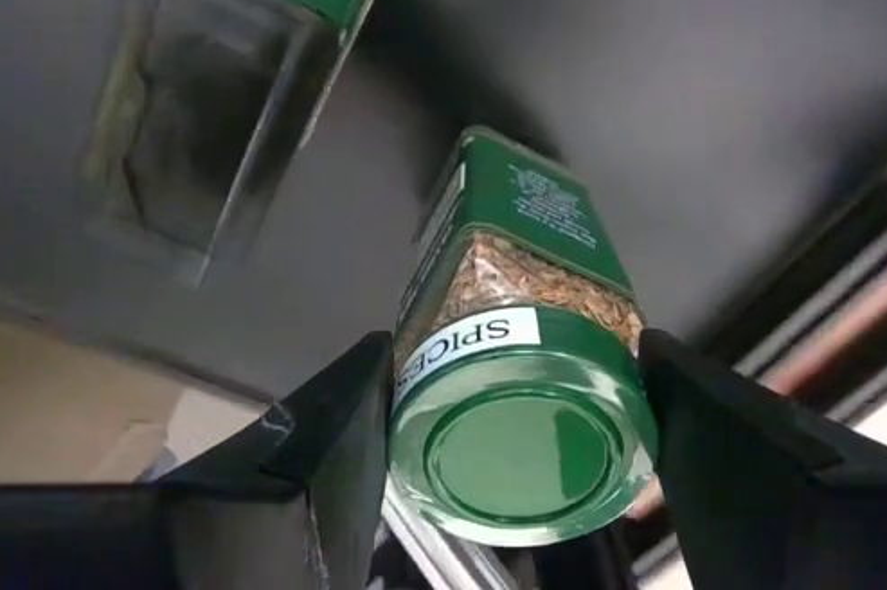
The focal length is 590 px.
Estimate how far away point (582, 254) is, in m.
0.119
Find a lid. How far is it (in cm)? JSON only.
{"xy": [522, 454], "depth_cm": 9.2}
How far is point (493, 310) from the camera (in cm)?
9.3
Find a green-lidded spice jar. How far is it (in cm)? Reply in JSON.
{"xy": [519, 339], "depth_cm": 8.7}
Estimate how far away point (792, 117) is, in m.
0.187
